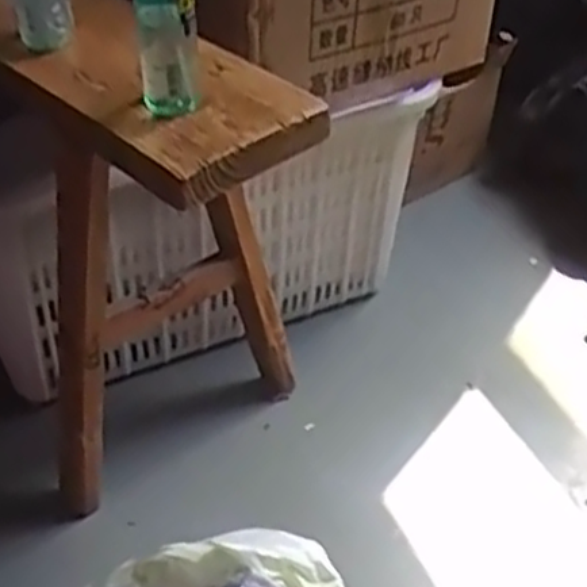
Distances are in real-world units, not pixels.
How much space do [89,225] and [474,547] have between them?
57.7cm

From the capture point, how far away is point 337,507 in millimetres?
1157

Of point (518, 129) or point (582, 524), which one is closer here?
point (582, 524)

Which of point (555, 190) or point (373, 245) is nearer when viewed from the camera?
point (373, 245)

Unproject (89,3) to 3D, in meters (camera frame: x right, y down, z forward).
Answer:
(-0.203, -0.288, 0.958)

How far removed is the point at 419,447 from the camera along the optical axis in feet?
3.976

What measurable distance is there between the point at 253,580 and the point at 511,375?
0.518 m

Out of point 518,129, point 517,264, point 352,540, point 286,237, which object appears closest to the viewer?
point 352,540

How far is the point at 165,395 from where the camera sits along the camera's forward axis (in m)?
1.302

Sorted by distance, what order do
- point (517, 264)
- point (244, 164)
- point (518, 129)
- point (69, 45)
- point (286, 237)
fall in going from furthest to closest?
point (518, 129)
point (517, 264)
point (286, 237)
point (69, 45)
point (244, 164)

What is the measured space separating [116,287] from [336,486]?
0.366 m

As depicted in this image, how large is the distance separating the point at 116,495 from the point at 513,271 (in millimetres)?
718

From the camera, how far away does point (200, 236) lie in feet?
3.860

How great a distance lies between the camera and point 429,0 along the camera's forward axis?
1.120 meters

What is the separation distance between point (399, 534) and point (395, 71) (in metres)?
0.553

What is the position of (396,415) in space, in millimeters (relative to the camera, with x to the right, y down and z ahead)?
(135, 160, 1244)

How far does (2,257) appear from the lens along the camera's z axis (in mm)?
1109

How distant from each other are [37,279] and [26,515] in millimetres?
289

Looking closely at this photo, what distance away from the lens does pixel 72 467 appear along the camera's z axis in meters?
1.097

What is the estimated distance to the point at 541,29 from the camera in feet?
5.790

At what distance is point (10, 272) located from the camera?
111.3 centimetres

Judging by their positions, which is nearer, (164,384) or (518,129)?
(164,384)

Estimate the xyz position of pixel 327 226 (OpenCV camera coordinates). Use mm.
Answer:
(46, -90, 1287)
